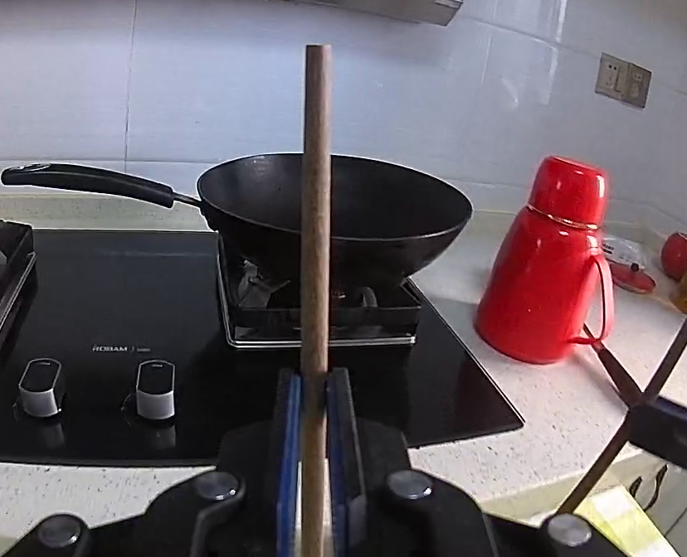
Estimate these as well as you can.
Prompt: Which one is more in the foreground, the point at x=679, y=183 or the point at x=410, y=98?
Response: point at x=410, y=98

Prompt: The point at x=153, y=153 is how far from the camera? Answer in cm. Digits only.
Response: 76.1

Prompt: How big is the depth gap between the point at x=265, y=30 and the point at x=502, y=464? Answer in cm. Digits only.
Response: 28.6

Prompt: Let me know whether the point at x=431, y=80 is farther from the camera than 130cm.
Response: no

Prompt: what is distance of the point at x=541, y=556 to the camera
Answer in cm. Digits only.
Response: 6.6

Prompt: Work out how far the point at x=431, y=80 is from the point at x=679, y=183. Answer in cm. Digits only.
Response: 72.9

